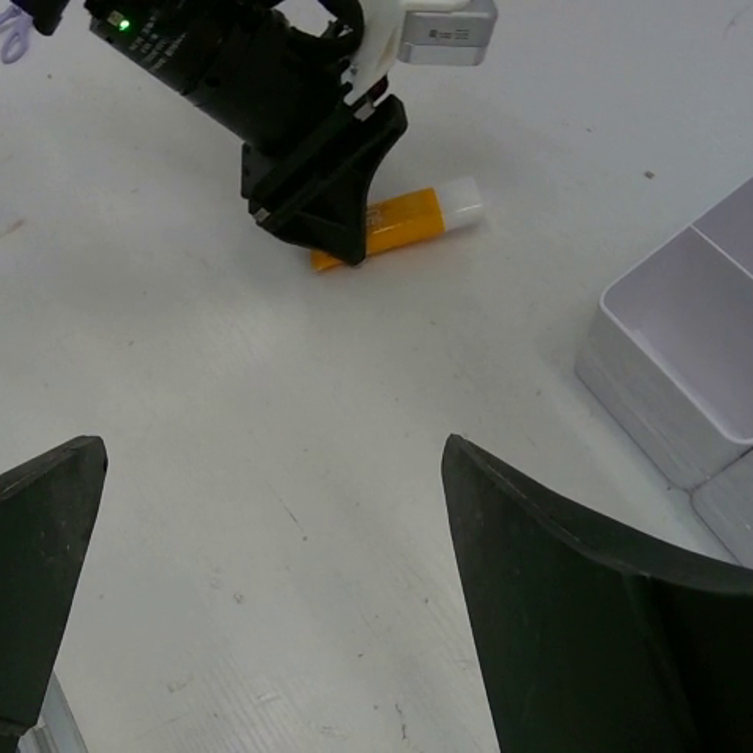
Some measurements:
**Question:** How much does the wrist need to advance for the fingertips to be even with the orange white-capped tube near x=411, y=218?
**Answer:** Around 10.2 inches

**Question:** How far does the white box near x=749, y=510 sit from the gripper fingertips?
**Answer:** Around 9.4 inches

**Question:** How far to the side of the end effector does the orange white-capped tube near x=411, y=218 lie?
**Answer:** 3.1 inches right

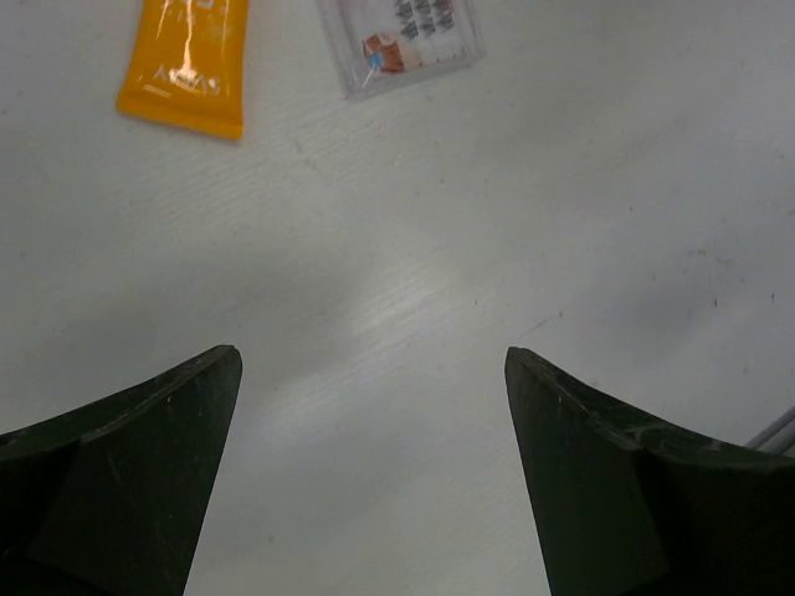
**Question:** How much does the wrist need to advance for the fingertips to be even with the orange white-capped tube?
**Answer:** Around 3.8 inches

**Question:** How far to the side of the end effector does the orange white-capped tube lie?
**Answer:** 2.8 inches left

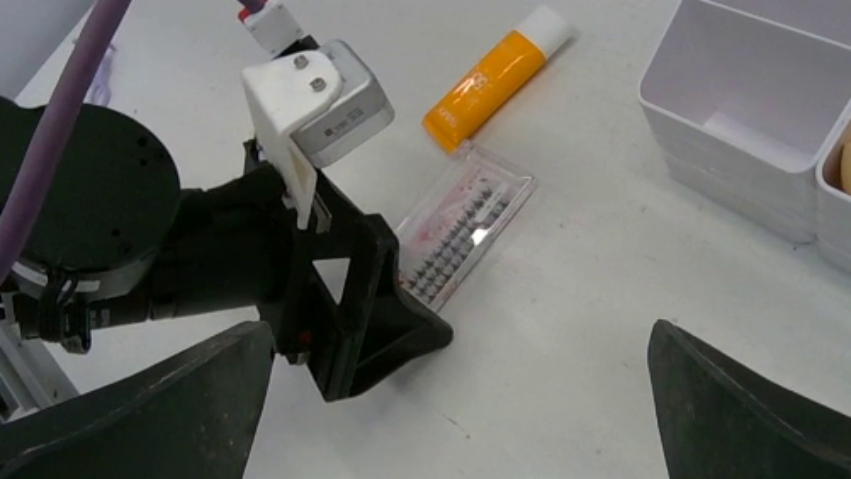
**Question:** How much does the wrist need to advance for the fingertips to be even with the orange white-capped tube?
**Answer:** Around 12.0 inches

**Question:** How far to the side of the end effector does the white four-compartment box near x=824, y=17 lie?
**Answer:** 6.6 inches right

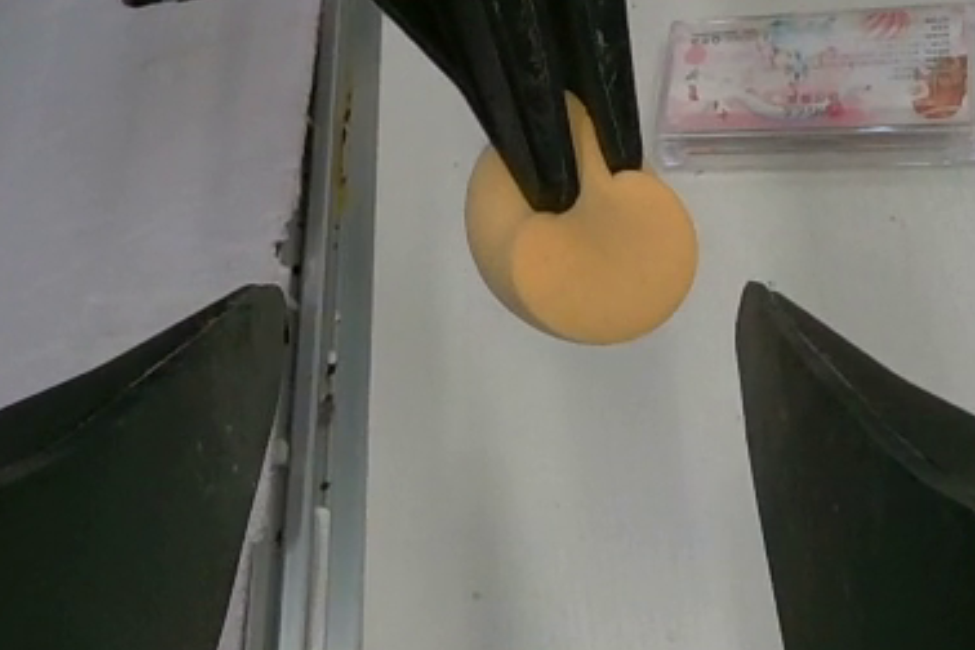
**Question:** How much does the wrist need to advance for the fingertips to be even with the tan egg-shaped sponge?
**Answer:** Around 0.4 inches

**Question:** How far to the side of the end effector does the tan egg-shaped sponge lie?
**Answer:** 0.5 inches right

